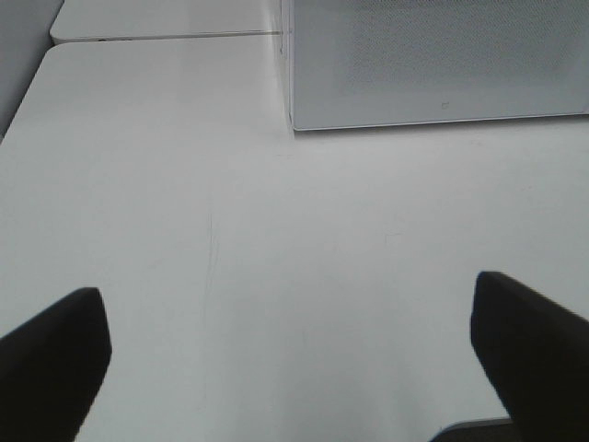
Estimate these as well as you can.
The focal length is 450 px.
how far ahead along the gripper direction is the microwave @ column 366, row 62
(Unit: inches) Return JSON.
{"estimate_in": 15.2}
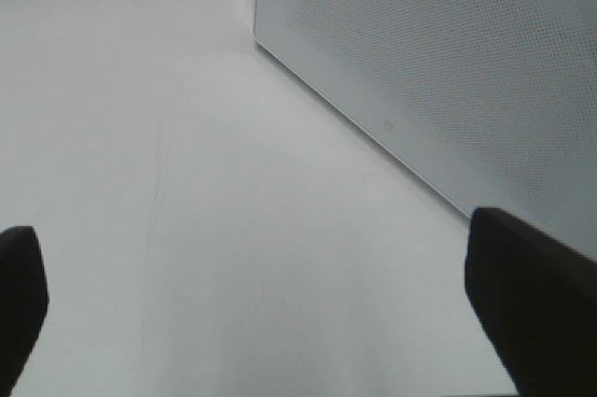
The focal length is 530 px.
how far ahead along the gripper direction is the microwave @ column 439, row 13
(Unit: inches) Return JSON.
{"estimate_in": 9.8}
